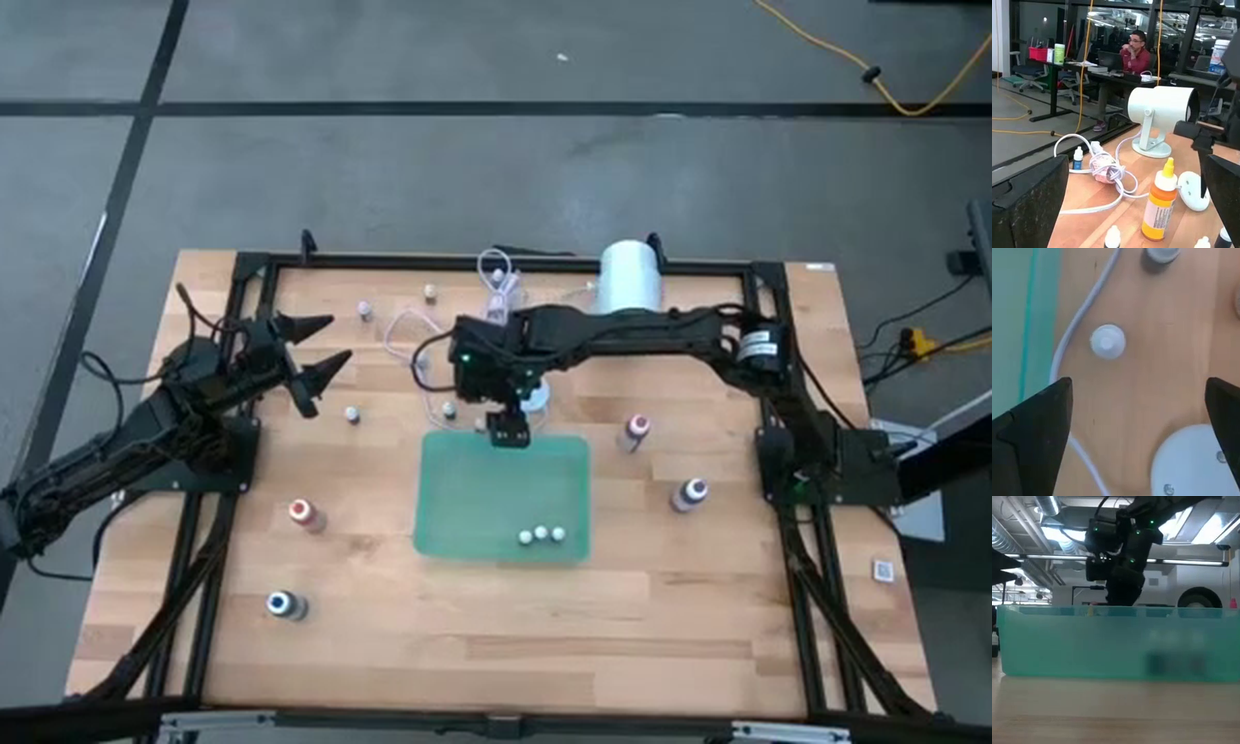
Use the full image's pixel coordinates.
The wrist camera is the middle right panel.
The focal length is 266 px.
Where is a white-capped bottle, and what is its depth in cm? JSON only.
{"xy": [1107, 340], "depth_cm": 12.6}
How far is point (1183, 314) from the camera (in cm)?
16.3
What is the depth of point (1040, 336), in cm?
16.5
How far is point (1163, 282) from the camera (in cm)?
16.2
